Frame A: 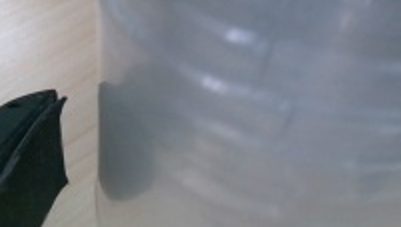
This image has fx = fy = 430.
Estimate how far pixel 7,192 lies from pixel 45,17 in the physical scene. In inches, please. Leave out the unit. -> 11
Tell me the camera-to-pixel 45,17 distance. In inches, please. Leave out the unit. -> 13
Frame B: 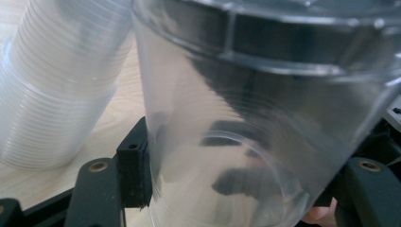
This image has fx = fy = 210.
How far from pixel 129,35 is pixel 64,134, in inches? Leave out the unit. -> 4
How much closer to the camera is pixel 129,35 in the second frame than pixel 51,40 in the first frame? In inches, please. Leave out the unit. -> 7
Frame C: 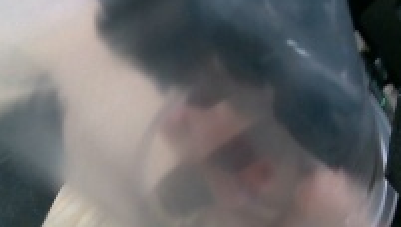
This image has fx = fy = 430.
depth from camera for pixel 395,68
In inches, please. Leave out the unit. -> 6
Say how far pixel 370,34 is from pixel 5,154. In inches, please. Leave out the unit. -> 6
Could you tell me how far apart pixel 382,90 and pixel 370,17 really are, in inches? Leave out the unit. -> 1
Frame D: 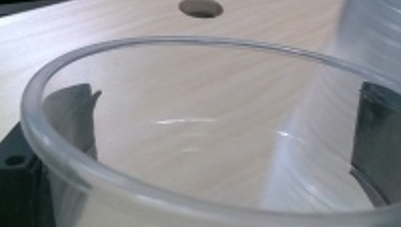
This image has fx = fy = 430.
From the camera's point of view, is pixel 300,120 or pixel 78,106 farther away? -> pixel 300,120
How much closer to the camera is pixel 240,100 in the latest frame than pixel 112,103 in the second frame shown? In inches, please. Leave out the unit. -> 5
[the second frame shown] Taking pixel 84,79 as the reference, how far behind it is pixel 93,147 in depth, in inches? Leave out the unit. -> 4
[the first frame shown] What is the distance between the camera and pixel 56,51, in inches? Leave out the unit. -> 12
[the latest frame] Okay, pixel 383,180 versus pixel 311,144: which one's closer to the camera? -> pixel 383,180
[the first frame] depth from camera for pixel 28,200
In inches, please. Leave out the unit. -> 3
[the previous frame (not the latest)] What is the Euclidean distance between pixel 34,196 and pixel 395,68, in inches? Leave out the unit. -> 5
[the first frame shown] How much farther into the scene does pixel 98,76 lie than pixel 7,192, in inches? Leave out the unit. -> 9
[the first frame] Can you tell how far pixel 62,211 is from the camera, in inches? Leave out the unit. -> 9
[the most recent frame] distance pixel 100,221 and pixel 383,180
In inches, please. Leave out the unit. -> 3
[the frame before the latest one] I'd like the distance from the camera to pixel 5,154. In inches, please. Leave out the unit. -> 3
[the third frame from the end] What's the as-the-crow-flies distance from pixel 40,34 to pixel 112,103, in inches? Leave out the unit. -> 7
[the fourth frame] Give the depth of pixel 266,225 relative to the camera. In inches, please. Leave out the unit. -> 2
